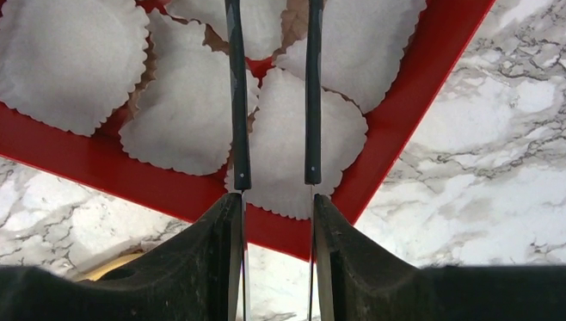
3D dist the surface at column 561, row 19 to the surface at column 67, row 258 = 36.2 centimetres
depth diff the surface at column 487, row 85 - the surface at column 203, row 6 = 5.1 centimetres
the surface at column 67, row 258 camera distance = 25.8 centimetres
the surface at column 408, row 15 z-depth = 20.2 centimetres
nearer the camera, the surface at column 561, row 19 or the surface at column 55, row 38 = the surface at column 55, row 38
sensor-to-surface at column 270, row 66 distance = 21.2 centimetres
